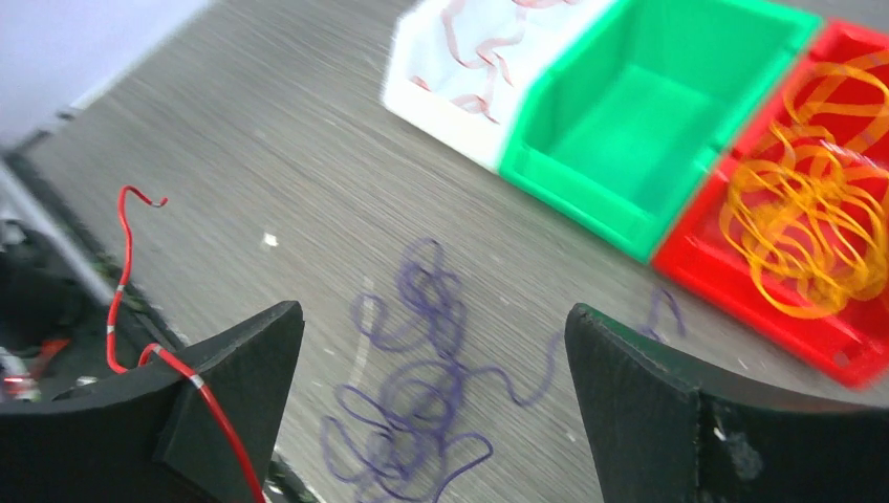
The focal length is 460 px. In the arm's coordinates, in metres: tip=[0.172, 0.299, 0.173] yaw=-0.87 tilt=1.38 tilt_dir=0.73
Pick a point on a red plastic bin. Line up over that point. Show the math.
Red plastic bin: at (841, 341)
Going straight down, the gripper lands at: (479, 405)
Offset right in the picture ≈ 0.192 m
Offset up in the picture ≈ 0.016 m
Picture right, in the arm's axes = (cos(yaw), sin(yaw)) = (cos(-0.87), sin(-0.87)) = (0.645, -0.764)
Picture up, in the arm's axes = (-sin(yaw), cos(yaw)) = (0.764, 0.645)
Move = offset right × picture right + offset up × picture up = 0.192 × (0.645, -0.764) + 0.016 × (0.764, 0.645) = (0.136, -0.136) m
Target = tip + move = (0.172, 0.299) + (0.136, -0.136) = (0.308, 0.163) m
Length of the move = √(0.136² + (-0.136)²) = 0.192 m
Lined up already (within 0.02 m)? 0.192 ≥ 0.02, so no
